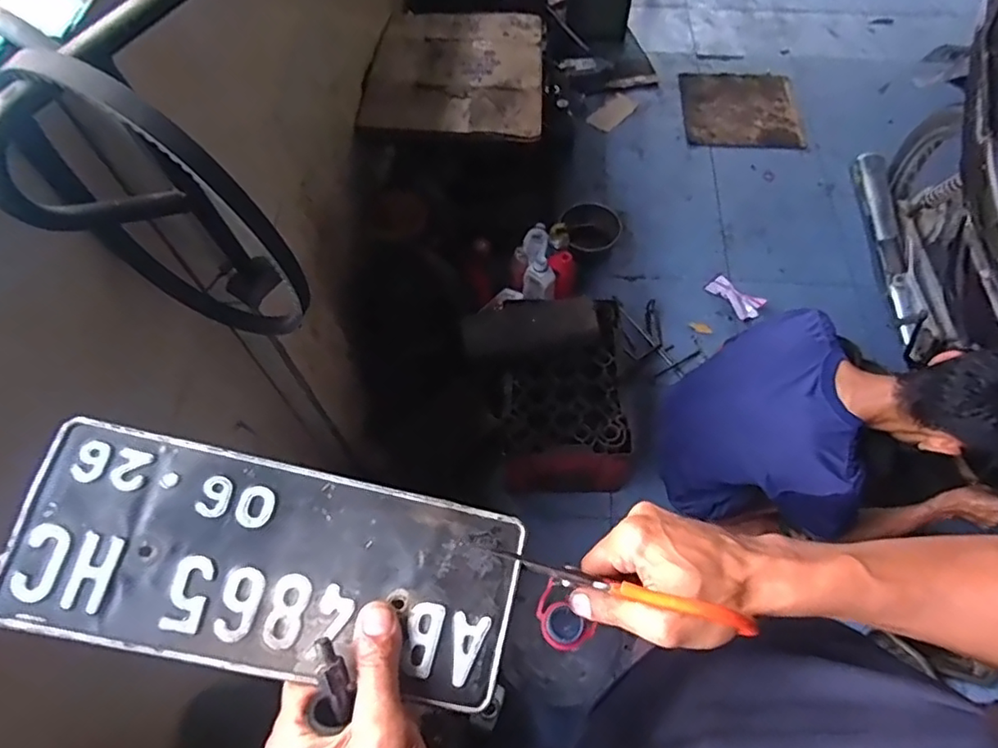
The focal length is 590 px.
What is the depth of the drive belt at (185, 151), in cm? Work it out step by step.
Edge pixels: (33, 53), (294, 331)
True size ≈ 38.2 cm
Size in pixels = √((294 − 33)² + (331 − 53)²) = 381 px
Depth = focal length × true size / size in pixels = 590 × 38.2 / 381 = 59.2 cm
